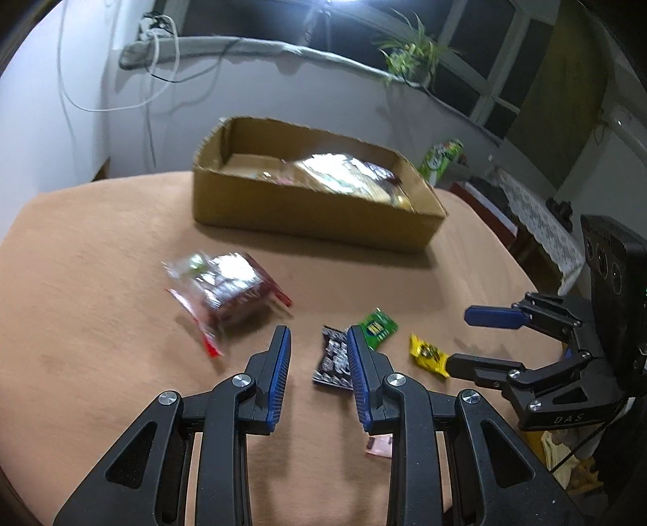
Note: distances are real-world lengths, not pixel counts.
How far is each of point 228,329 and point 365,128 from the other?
773 millimetres

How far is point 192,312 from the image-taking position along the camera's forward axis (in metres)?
0.134

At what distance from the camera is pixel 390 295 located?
0.749 ft

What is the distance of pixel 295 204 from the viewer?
0.665 ft

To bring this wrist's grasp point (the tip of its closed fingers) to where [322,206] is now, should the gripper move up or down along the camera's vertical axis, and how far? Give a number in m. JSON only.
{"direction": "up", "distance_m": 0.087}

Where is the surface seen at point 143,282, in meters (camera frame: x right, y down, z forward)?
(-0.138, 0.010, 0.160)

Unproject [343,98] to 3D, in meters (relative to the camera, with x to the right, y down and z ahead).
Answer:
(0.071, -0.503, 0.610)

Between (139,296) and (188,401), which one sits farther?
(139,296)

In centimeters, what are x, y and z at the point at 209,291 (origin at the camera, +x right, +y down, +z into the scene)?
(-6.7, 1.4, 14.1)

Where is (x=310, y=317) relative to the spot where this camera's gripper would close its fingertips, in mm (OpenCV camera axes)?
(-6, 2, 58)

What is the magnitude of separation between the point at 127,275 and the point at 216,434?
0.559 feet

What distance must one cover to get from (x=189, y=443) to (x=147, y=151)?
0.749m

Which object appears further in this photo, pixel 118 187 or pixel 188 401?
pixel 118 187

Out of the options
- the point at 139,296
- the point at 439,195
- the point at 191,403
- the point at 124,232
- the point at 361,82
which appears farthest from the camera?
the point at 361,82

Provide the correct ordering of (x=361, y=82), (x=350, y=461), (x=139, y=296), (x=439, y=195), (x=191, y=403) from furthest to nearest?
(x=361, y=82)
(x=439, y=195)
(x=139, y=296)
(x=350, y=461)
(x=191, y=403)

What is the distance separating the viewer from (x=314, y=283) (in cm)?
21.2

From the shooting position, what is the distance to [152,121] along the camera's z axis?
465mm

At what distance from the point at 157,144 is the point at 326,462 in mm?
765

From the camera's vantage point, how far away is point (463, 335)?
8.63 inches

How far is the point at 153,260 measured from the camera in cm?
17.6

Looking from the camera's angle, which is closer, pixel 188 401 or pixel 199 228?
pixel 188 401

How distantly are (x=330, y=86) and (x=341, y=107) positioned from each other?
0.080 metres

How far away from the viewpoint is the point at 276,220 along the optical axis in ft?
0.714

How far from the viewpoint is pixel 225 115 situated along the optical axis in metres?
0.544

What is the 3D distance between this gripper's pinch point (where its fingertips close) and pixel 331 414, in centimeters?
6.0

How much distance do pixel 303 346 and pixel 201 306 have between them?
0.076 meters

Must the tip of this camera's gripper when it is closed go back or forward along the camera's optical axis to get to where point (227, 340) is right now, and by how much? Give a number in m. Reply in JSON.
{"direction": "forward", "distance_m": 0.025}
